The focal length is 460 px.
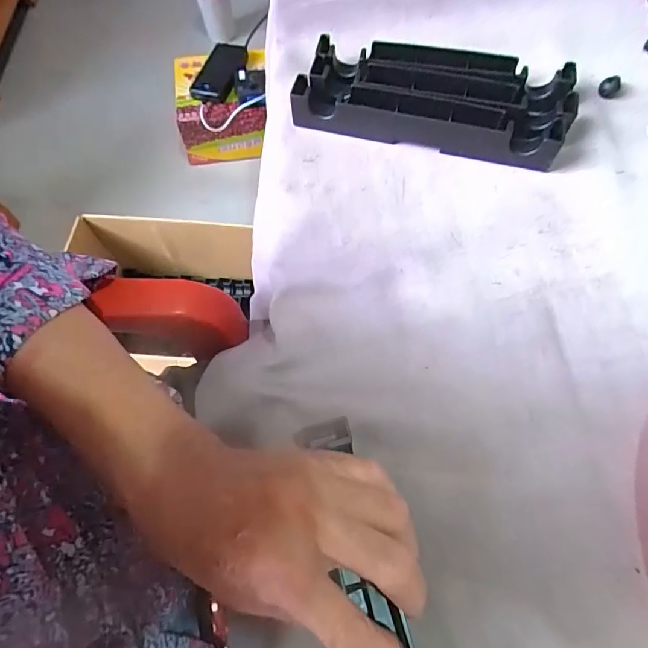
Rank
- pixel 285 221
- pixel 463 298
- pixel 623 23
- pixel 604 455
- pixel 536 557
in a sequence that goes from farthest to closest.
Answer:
pixel 623 23, pixel 285 221, pixel 463 298, pixel 604 455, pixel 536 557

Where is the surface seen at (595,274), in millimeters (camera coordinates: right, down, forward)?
(181, -33, 307)

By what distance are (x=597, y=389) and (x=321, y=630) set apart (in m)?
0.203

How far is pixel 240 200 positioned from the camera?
1080mm

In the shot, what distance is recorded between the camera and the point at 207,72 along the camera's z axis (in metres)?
1.000

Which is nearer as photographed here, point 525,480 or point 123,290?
point 525,480

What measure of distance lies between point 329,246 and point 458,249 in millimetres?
88

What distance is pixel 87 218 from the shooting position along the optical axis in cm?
75.1

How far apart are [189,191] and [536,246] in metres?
0.950

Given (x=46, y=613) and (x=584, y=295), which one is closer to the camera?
(x=46, y=613)

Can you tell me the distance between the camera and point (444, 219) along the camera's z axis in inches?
12.84

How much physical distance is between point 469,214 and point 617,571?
0.742ft

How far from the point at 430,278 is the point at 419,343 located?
0.152 feet

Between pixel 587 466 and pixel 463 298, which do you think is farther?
pixel 463 298

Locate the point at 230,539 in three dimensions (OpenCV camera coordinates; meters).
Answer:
(-0.038, 0.088, 0.189)

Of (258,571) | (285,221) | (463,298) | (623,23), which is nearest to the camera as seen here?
(258,571)

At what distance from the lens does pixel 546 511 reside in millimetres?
242

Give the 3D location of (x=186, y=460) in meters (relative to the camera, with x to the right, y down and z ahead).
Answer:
(-0.067, 0.067, 0.225)

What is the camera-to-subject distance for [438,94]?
34.5 centimetres

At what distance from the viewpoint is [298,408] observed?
10.47 inches

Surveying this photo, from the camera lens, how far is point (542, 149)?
0.327 metres

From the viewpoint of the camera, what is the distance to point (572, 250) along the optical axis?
0.314 m

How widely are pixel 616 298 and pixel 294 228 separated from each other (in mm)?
219
